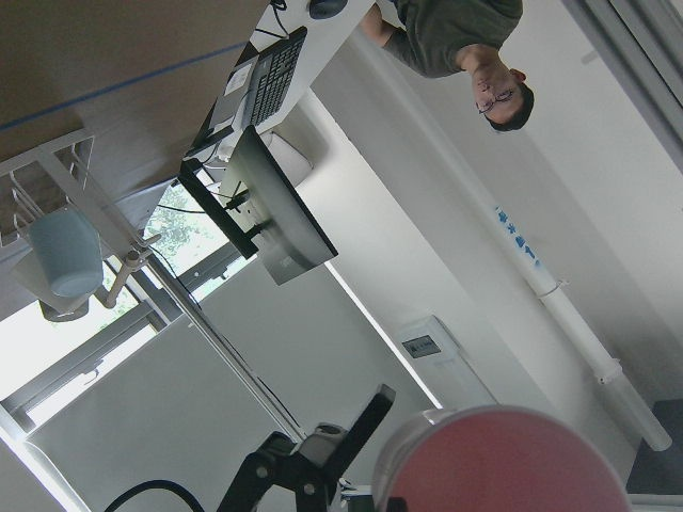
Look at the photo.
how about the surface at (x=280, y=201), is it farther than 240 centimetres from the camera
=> No.
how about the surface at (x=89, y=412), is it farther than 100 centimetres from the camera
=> Yes.
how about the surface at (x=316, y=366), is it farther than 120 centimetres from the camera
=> Yes.
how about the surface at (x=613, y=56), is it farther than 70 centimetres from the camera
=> No.
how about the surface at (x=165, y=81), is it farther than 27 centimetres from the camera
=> Yes.
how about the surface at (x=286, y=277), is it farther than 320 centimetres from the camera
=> No.
